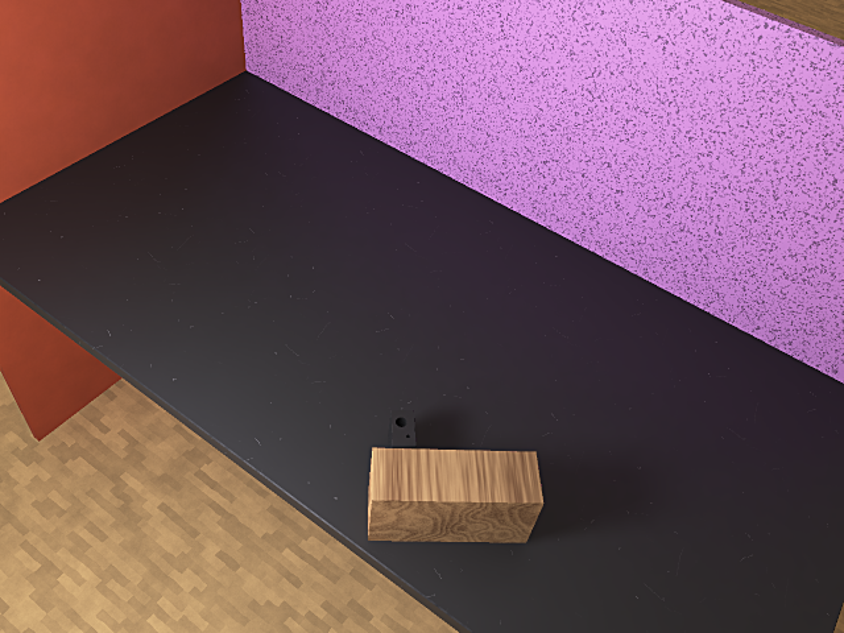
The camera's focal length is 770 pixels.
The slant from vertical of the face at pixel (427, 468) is 90°.
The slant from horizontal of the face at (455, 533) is 90°.
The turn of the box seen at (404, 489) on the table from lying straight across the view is 2°.
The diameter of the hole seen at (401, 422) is 0.017 m.
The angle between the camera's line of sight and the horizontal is 48°.
